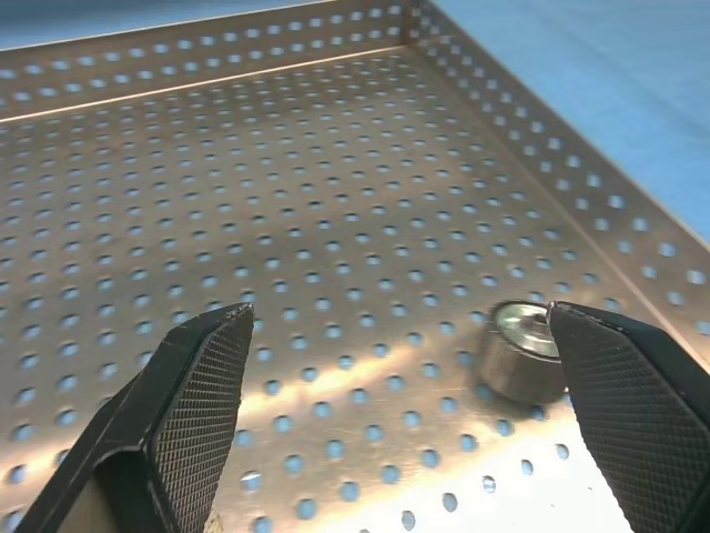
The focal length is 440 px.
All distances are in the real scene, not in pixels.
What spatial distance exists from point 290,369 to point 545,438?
0.11 meters

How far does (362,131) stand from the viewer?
1.013ft

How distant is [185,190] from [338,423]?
0.571ft

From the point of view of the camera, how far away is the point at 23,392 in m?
0.20

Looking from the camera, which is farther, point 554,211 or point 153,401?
point 554,211

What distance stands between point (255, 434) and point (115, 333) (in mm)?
89

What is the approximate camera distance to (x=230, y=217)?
0.852 ft

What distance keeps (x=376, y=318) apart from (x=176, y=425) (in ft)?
0.52

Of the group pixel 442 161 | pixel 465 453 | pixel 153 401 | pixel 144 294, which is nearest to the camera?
pixel 153 401

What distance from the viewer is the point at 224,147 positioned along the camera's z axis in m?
0.30

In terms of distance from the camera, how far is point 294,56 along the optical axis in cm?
35.2

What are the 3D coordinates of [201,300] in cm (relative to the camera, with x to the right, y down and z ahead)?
(-7.5, 1.9, 22.4)

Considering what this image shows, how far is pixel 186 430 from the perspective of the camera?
6.6 centimetres

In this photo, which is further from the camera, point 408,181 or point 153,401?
point 408,181

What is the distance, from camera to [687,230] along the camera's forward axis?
207mm

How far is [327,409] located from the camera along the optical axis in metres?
0.19

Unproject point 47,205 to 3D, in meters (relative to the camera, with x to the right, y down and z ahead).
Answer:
(-0.184, -0.035, 0.267)

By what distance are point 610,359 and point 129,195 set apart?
27.5cm

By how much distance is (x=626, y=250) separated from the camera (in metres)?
0.23

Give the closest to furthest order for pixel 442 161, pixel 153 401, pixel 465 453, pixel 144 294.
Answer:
pixel 153 401 < pixel 465 453 < pixel 144 294 < pixel 442 161

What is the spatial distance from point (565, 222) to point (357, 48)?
0.22 metres

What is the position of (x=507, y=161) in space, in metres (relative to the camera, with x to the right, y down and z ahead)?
(0.106, -0.067, 0.288)

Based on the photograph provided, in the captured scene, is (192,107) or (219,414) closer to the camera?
(219,414)
